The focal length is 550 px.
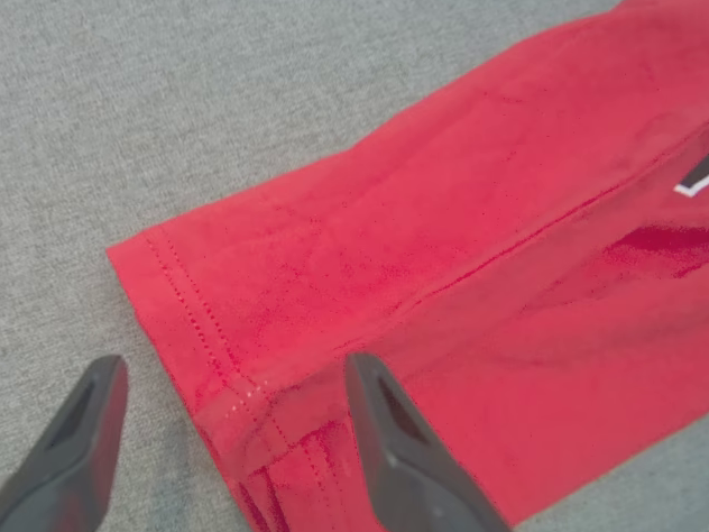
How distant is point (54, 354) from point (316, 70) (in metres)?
0.13

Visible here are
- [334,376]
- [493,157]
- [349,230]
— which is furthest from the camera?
[493,157]

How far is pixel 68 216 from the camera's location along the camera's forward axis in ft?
0.53

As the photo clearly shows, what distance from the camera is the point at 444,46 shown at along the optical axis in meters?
0.21

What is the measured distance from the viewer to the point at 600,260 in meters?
0.19

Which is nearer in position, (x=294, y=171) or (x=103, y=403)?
(x=103, y=403)

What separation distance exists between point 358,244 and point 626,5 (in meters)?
0.13

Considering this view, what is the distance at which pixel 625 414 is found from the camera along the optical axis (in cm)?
17.9

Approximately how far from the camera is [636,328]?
182 mm

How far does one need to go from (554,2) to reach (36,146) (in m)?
0.20

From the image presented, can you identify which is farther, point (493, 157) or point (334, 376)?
point (493, 157)

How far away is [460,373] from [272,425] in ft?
0.20

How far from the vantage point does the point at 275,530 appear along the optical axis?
0.14 metres

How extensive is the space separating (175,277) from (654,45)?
174mm

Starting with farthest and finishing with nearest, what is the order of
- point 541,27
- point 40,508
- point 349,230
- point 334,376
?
1. point 541,27
2. point 349,230
3. point 334,376
4. point 40,508

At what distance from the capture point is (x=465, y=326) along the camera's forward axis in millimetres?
164

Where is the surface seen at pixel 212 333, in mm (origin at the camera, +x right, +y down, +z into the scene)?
(-39, 19, 148)

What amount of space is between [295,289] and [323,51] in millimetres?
93

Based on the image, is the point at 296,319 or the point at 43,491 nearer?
the point at 43,491

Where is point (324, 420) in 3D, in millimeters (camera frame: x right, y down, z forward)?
(-8, 42, 148)

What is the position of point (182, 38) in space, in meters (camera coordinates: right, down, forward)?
(-0.060, -0.079, 0.193)

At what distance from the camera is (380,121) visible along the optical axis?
197mm

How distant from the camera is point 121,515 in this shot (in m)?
0.14
